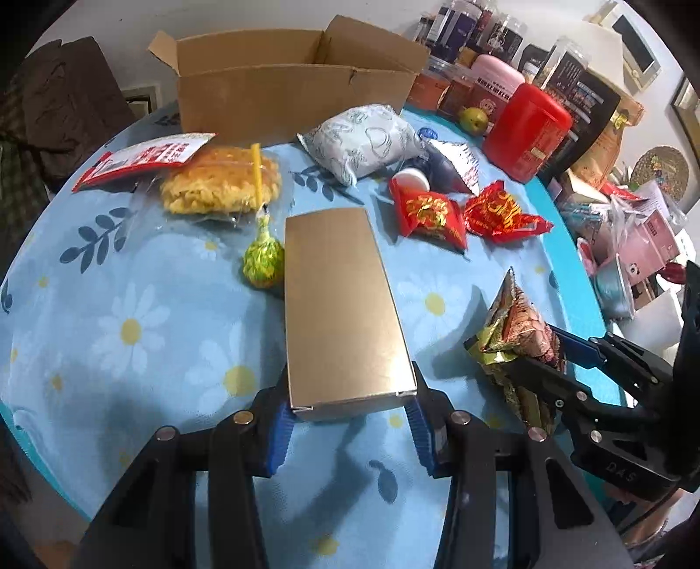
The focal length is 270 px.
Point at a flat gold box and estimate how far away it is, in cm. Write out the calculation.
Position in the image: (341, 307)
Edges: (285, 320), (395, 306)
Size in pixels = √((395 − 285)² + (320 − 306)²) = 111 px
Actual size ≈ 4.3 cm
Distance from the camera = focal length × actual size / size in pixels = 270 × 4.3 / 111 = 10.5 cm
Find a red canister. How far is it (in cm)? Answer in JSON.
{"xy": [525, 131], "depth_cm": 26.5}
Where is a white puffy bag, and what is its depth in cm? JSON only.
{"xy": [363, 145], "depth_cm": 18.6}
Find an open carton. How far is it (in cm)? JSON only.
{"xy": [285, 96], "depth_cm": 17.1}
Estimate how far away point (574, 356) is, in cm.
13.5
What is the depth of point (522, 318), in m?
0.128
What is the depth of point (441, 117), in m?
0.387
